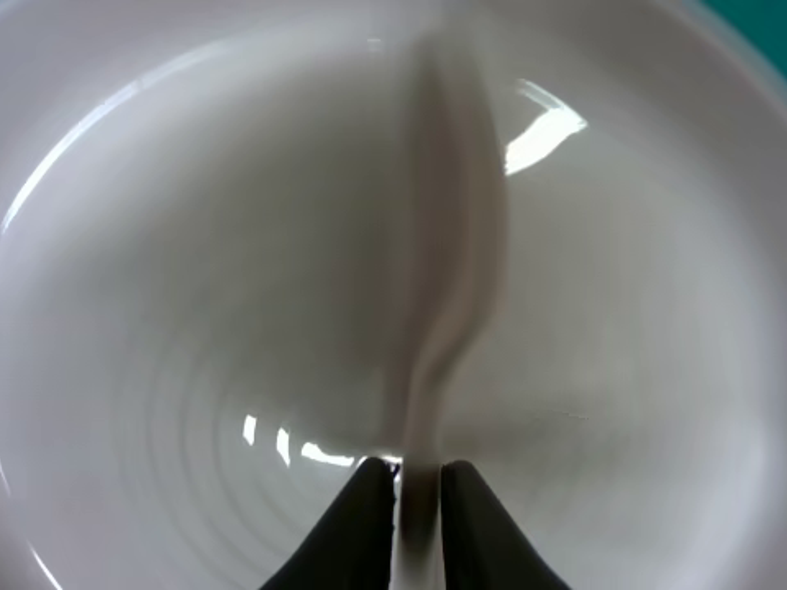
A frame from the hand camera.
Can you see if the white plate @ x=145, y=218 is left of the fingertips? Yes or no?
yes

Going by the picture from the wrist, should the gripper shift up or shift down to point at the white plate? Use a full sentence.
To line up on the white plate, the camera view shows the gripper should go up.

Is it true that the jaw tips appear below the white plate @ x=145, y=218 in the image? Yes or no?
Yes.

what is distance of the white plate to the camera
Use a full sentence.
The range from the camera to the white plate is 9.8 cm.

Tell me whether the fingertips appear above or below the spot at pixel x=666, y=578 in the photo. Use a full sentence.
In the photo, the fingertips are above the spot at pixel x=666, y=578.

